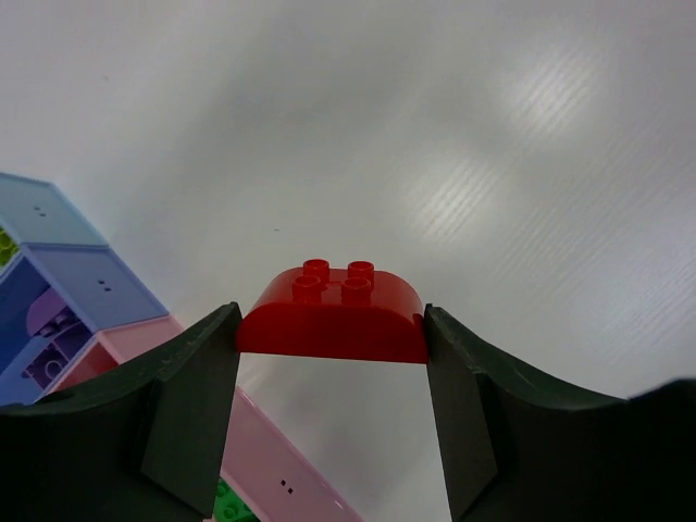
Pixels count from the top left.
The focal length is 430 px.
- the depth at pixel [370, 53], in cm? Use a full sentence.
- Measured from the camera, pixel [370, 53] is 30 cm away.
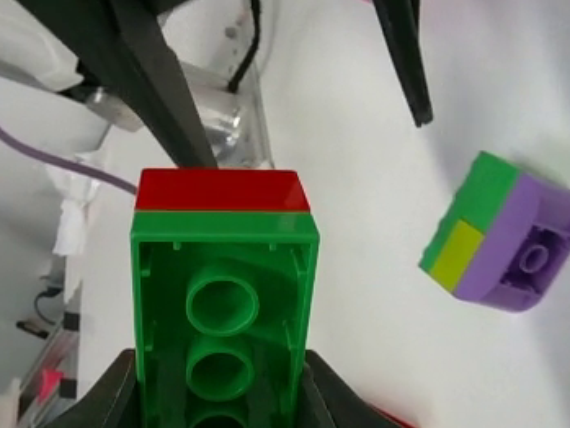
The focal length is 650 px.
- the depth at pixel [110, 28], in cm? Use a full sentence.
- Measured from the camera, pixel [110, 28] is 20 cm away.
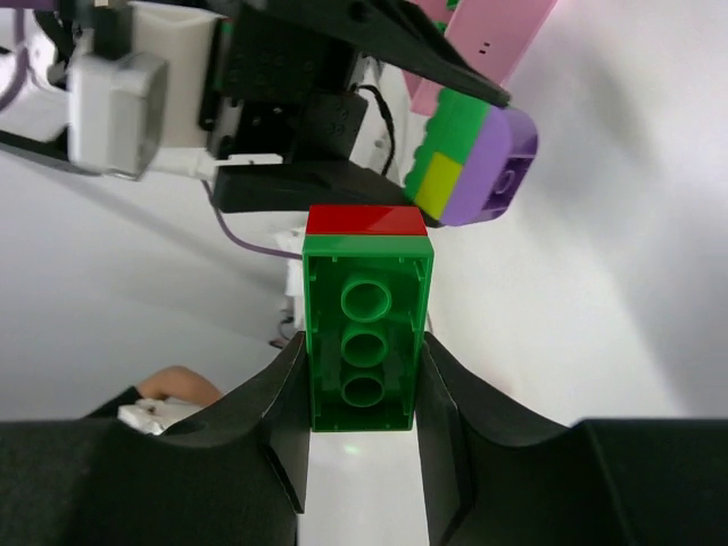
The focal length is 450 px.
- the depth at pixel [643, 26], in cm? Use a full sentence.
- Measured from the camera, pixel [643, 26] is 28 cm away.
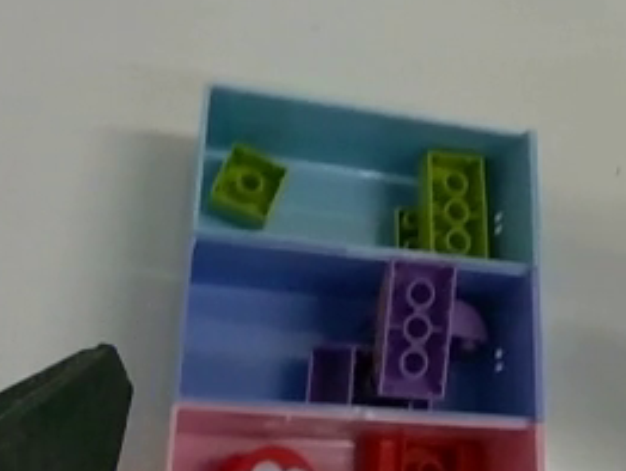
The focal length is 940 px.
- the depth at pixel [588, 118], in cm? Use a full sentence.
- Measured from the camera, pixel [588, 118] is 57 cm away.
